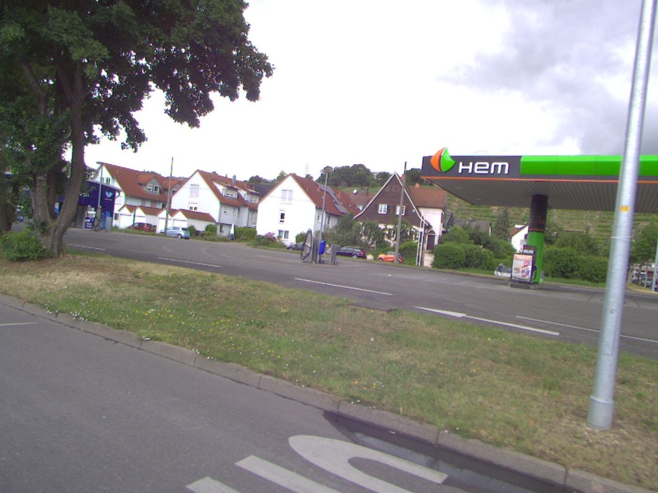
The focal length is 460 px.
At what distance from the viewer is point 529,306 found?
12.4 m

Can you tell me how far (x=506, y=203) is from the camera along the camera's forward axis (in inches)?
1087

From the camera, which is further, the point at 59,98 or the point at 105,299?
the point at 59,98

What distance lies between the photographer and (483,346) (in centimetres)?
660

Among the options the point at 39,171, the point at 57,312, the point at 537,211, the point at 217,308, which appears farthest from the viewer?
the point at 537,211

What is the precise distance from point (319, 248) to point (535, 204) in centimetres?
1153

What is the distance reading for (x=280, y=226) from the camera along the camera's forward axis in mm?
65161

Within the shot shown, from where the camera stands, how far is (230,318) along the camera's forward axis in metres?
7.56

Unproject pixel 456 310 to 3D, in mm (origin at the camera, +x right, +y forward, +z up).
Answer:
(2793, 10010, -1354)

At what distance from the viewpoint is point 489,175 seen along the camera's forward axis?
2039cm

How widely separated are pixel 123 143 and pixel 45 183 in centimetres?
387

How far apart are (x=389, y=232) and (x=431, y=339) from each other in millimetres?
52527

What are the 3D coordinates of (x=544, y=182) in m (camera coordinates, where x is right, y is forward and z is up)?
(9.22, 19.69, 2.64)

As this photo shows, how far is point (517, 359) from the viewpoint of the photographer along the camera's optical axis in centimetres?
596

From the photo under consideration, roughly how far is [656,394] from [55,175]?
1305 centimetres

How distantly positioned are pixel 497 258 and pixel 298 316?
203 ft

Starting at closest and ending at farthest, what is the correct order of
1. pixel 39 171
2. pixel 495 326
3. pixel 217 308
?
pixel 217 308
pixel 495 326
pixel 39 171

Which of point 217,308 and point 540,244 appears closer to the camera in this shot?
point 217,308

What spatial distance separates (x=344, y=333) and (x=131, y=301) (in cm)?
395

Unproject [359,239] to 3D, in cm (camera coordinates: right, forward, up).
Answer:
(364, 5541, 71)

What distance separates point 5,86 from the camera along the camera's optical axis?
1070cm

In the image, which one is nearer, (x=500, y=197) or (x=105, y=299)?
(x=105, y=299)

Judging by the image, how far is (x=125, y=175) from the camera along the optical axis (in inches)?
3128
